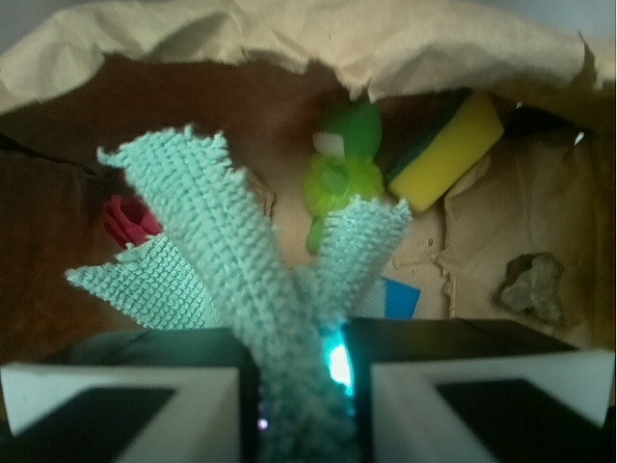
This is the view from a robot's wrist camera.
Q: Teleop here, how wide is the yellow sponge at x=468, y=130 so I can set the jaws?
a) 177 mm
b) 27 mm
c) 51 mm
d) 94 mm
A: b
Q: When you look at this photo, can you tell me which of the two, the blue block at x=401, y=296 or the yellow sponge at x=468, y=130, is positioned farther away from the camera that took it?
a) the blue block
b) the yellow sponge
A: a
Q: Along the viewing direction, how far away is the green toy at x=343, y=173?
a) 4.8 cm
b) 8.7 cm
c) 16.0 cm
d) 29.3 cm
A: c
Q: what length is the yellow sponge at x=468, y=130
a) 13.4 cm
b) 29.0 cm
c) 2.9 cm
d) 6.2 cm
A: d
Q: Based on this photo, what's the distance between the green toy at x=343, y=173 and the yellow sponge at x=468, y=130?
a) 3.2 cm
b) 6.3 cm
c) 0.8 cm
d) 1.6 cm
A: b
